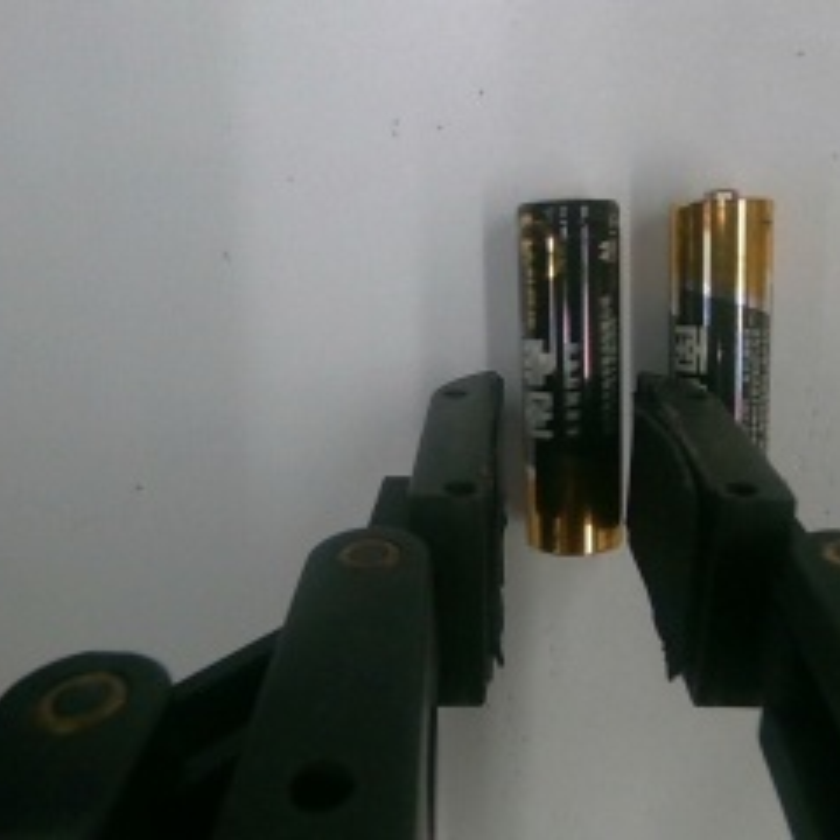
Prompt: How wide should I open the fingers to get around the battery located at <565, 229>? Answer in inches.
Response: 0.4 in.

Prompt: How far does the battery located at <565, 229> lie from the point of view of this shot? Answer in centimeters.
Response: 8.6 cm.

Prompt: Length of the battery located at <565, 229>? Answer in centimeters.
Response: 4.2 cm.

